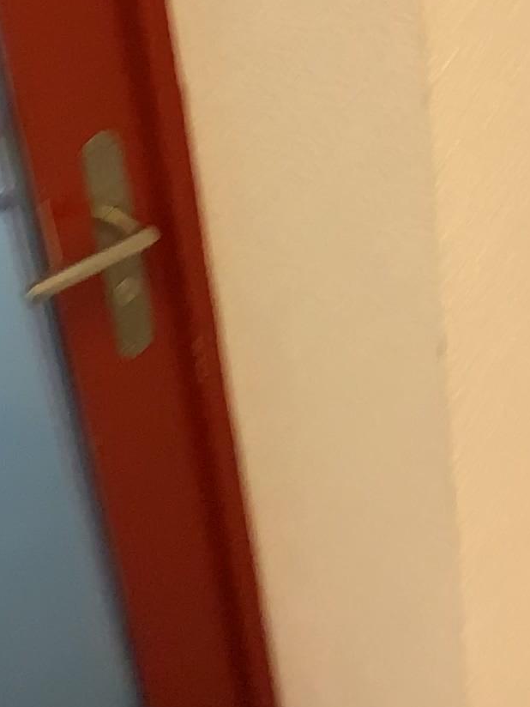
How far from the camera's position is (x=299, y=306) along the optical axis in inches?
44.8

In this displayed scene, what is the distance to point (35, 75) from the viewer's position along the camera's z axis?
106 centimetres

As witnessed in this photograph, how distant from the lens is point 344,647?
139cm

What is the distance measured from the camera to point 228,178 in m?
1.13

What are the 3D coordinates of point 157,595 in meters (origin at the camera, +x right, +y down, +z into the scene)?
(-0.11, 0.25, 1.45)

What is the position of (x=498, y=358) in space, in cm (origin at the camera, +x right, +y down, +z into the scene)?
(18, 0, 106)

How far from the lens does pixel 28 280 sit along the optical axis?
117cm

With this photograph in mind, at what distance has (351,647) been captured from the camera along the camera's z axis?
137 cm

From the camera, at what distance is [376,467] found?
1.15 metres

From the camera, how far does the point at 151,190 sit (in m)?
1.19

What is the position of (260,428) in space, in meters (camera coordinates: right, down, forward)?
(0.00, 0.07, 1.33)

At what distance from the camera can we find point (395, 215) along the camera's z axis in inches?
37.8
